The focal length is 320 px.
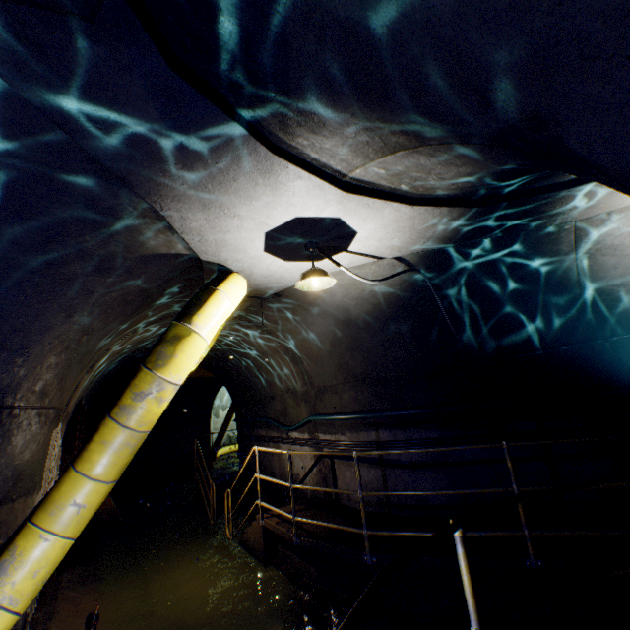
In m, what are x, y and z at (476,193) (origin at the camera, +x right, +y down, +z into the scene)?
(1.65, -1.24, 3.22)

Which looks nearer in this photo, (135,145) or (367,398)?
(135,145)

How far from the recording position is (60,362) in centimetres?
360

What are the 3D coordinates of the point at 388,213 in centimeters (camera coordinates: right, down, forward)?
(75, -105, 324)

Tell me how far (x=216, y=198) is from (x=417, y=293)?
3.45 meters

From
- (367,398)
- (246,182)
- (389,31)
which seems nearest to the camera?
(389,31)

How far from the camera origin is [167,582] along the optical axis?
5906 millimetres

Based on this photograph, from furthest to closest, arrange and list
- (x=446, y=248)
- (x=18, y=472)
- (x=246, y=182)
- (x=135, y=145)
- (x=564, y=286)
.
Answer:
(x=564, y=286) → (x=446, y=248) → (x=18, y=472) → (x=246, y=182) → (x=135, y=145)

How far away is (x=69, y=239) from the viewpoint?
8.98 ft

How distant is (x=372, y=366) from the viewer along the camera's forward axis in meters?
5.73

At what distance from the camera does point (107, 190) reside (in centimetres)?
256

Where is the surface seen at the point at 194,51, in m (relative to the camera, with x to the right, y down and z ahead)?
(-0.64, -1.40, 1.68)

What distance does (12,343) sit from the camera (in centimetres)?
286

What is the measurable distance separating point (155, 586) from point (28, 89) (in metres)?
7.60

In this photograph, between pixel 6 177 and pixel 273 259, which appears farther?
pixel 273 259

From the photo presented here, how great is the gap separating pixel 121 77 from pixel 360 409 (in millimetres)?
5551

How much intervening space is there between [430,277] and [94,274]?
4.32 metres

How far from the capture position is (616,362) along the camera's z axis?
473 centimetres

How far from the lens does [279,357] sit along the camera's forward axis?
24.6 ft

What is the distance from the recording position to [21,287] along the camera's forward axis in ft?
8.87

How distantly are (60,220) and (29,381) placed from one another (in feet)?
5.80

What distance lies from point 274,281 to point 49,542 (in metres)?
3.50

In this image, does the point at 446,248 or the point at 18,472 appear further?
the point at 446,248
